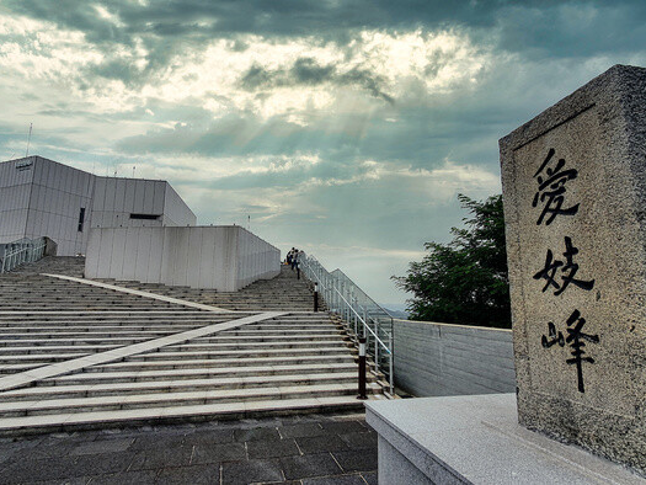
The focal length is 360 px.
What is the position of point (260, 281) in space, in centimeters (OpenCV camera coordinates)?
(-360, 225, 2075)

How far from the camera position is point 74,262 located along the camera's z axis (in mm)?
23011

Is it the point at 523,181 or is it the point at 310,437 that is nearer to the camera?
the point at 523,181

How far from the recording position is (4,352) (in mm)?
8135

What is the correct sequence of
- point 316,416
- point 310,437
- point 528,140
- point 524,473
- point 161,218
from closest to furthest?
point 524,473 < point 528,140 < point 310,437 < point 316,416 < point 161,218

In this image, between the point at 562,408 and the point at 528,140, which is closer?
the point at 562,408

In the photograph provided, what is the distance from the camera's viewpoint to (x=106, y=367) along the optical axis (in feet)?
24.2

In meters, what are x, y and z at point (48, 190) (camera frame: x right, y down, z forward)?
(-23.70, -4.49, 31.41)

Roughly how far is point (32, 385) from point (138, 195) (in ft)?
102

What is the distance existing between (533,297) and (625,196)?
3.66ft

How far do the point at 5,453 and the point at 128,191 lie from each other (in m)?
33.9

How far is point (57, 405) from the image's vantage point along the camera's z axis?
597 cm

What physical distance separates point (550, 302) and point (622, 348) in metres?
0.65

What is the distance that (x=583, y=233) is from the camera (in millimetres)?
2611

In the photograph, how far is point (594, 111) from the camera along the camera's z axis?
2.56 m

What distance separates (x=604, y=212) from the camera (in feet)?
7.99

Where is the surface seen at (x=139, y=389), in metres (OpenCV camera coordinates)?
(-3.38, 2.72, 6.68)

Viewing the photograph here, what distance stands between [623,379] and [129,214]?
37729 millimetres

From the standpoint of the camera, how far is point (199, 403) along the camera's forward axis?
637cm

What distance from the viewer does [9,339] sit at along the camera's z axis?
8.97 m

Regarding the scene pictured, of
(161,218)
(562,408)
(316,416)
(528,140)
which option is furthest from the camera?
(161,218)

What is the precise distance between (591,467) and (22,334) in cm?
1156

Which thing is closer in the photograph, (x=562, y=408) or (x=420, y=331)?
(x=562, y=408)
